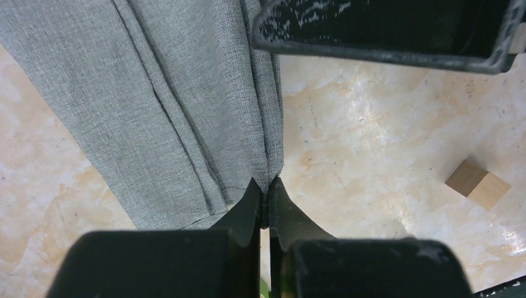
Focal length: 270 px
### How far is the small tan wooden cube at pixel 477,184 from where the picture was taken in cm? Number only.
20.0

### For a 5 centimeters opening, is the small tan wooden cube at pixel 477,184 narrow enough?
Yes

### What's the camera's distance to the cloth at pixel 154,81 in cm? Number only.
17.8

